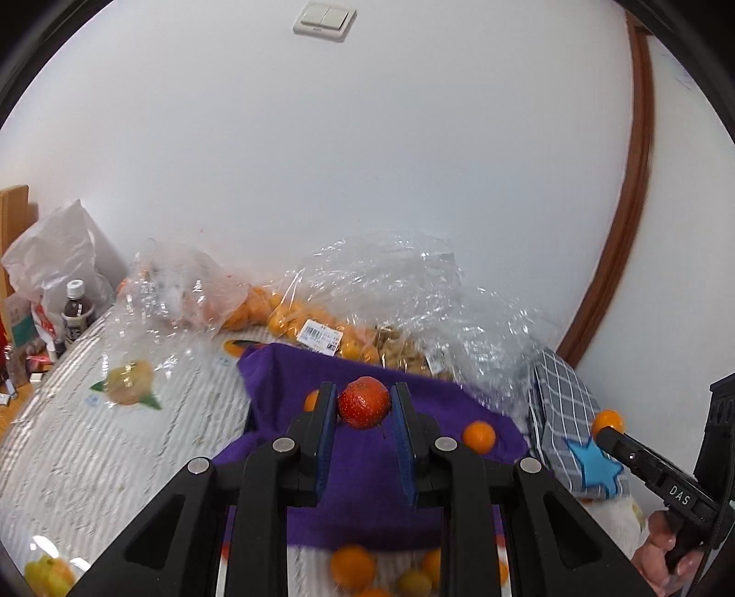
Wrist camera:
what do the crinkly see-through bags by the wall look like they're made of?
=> clear plastic
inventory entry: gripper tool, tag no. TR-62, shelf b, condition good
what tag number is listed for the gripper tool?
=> TR-62
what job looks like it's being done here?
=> it looks like small round fruits are being picked up and moved with hand-held grippers.
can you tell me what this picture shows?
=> a black two-fingered gripper holds a round red item over a table with a purple cloth, scattered orange fruit and clear plastic bags, while a hand holds another gripper on the right.
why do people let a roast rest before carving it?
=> resting lets the juices settle back into the meat so less runs out when it's cut.
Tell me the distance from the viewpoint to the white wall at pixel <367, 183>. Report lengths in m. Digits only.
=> 0.423
